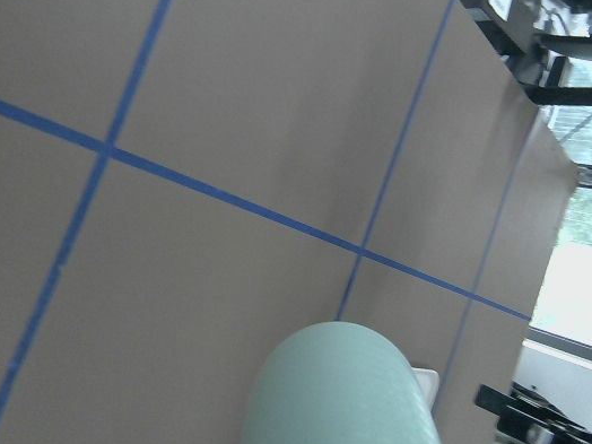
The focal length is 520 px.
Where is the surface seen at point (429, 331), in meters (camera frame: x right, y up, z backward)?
(0.233, -0.191, -0.917)

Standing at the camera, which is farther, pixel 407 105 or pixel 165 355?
pixel 407 105

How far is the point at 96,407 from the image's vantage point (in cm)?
47.8

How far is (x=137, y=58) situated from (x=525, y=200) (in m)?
0.916

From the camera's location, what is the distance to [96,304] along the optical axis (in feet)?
1.497

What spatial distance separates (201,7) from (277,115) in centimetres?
13.8

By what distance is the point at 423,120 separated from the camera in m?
0.759

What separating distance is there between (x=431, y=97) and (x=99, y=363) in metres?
0.562

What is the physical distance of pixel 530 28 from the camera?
3.384 ft

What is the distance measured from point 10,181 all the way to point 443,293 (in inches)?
28.60

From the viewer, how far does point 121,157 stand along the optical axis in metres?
0.444

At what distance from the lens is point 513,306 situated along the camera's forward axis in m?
1.182

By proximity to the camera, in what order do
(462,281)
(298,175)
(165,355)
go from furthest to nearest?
(462,281) > (298,175) > (165,355)

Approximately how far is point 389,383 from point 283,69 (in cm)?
45.3

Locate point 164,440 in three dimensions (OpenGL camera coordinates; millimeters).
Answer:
(-134, -221, -541)

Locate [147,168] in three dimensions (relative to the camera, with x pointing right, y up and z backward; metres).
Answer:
(-0.131, 0.047, -0.463)

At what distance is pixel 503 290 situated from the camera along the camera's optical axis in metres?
1.117

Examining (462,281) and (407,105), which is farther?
(462,281)

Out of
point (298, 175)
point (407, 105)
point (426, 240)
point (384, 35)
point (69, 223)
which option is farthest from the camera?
point (426, 240)

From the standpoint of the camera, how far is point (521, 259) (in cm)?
115.4

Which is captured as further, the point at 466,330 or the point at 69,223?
the point at 466,330

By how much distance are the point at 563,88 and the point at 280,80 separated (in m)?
0.778

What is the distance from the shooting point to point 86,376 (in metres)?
0.464
